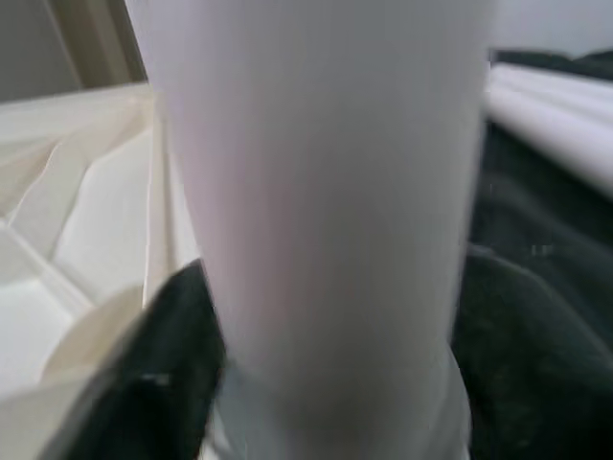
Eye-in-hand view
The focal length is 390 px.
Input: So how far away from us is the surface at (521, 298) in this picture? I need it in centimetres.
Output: 6.2 centimetres.
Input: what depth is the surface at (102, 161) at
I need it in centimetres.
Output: I'd say 30.6 centimetres.
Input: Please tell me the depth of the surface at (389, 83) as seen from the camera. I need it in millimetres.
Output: The depth is 50 millimetres.
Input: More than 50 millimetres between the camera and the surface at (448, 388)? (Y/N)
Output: Y.
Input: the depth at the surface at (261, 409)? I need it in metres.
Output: Around 0.064 metres.
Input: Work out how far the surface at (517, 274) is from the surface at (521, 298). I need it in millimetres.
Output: That's roughly 5 millimetres.
